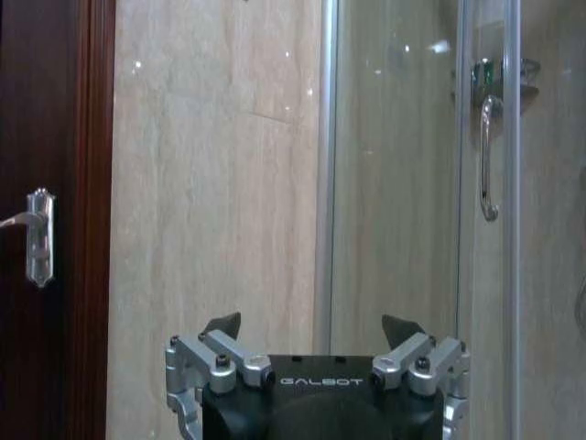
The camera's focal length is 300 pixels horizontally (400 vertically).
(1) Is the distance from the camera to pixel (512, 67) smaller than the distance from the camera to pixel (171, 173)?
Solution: Yes
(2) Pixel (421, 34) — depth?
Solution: 62.5 cm or so.
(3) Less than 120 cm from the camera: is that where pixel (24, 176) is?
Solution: Yes
